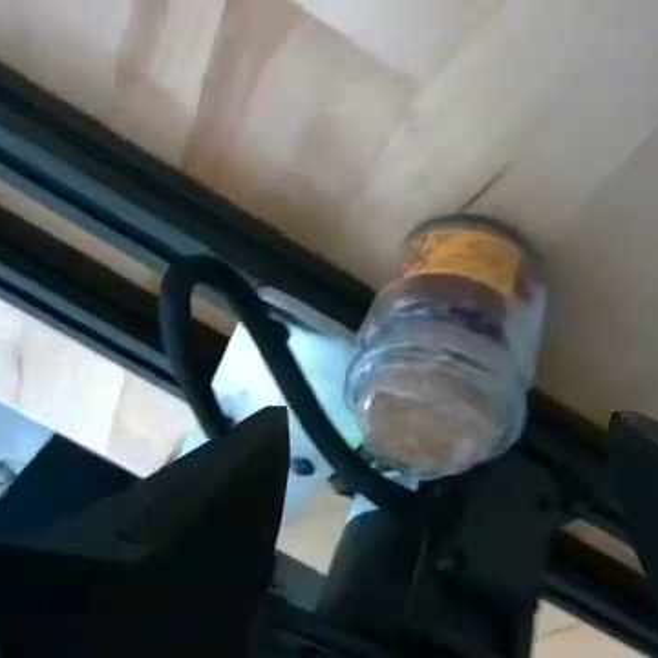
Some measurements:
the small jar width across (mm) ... 41
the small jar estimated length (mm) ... 68
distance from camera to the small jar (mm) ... 128
